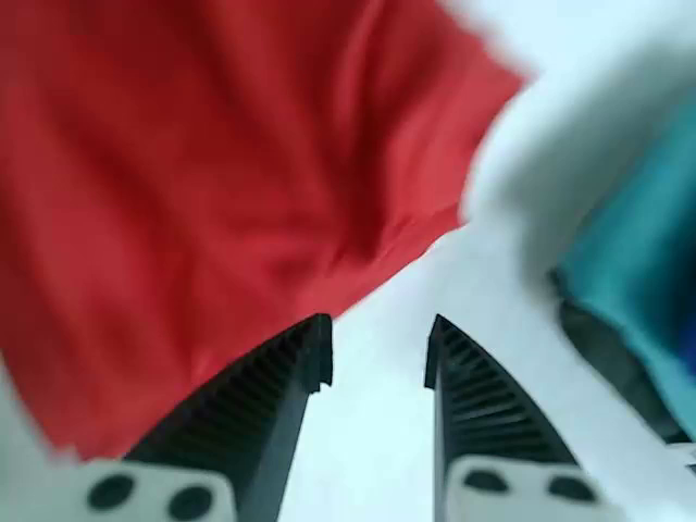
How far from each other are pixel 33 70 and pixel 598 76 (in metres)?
0.21

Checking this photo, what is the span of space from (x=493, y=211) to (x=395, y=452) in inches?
4.28

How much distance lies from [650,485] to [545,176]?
0.523ft

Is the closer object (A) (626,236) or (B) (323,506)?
(A) (626,236)

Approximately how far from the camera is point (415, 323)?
0.663 feet

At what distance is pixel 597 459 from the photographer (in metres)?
0.23

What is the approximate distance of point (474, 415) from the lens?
0.301 feet

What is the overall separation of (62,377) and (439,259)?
145 mm

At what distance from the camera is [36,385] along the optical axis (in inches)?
6.68

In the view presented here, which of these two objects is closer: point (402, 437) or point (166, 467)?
point (166, 467)

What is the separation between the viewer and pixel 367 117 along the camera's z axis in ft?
0.57

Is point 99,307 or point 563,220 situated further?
point 563,220

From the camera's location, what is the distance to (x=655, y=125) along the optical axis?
212 millimetres

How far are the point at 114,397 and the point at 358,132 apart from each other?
0.13 meters

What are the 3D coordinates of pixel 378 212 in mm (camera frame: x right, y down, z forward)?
(7, -18, 177)

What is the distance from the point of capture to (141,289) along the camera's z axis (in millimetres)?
175

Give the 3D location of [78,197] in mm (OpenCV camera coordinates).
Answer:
(-95, -22, 168)

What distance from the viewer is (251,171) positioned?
0.574 ft

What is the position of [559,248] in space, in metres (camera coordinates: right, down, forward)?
(0.086, -0.006, 0.211)

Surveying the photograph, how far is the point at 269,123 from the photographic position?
17.2 cm

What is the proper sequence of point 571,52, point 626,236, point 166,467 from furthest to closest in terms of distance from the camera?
point 571,52
point 626,236
point 166,467

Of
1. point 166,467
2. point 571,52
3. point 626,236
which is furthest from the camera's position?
point 571,52

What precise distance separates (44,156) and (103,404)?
0.09 metres
